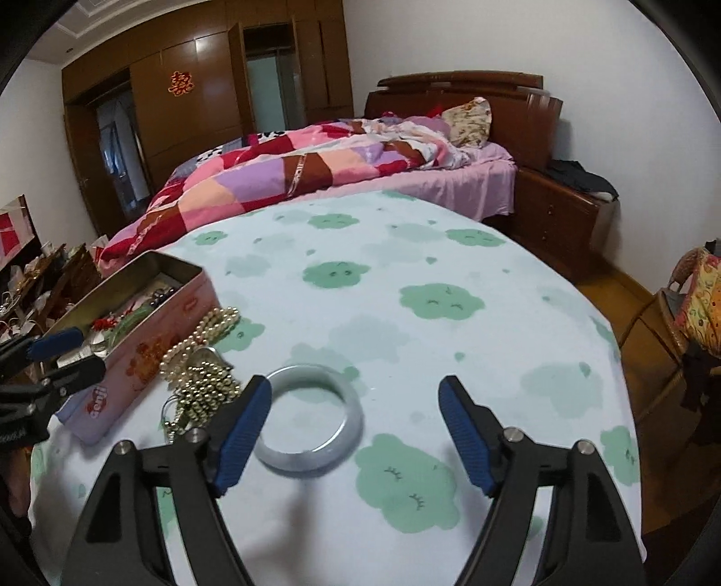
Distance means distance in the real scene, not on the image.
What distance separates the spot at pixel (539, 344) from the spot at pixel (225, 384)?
9.0 inches
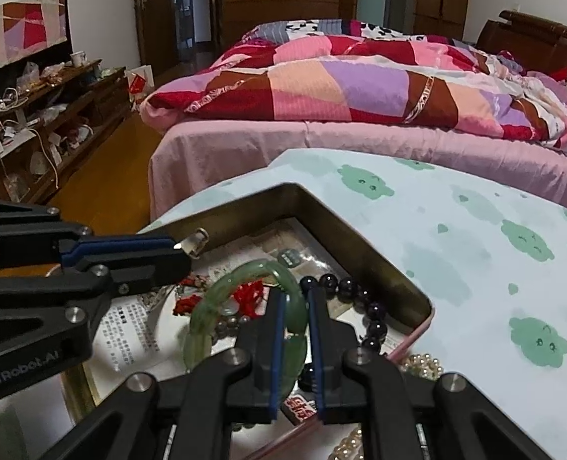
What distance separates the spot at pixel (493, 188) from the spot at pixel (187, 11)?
185.4 inches
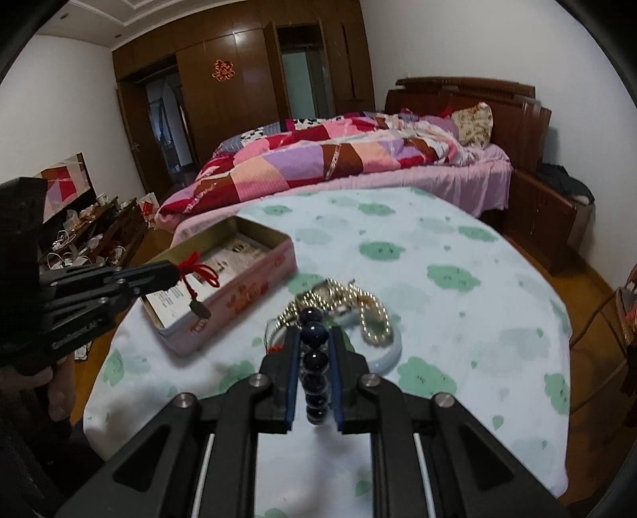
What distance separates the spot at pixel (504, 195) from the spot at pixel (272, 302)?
61.9 inches
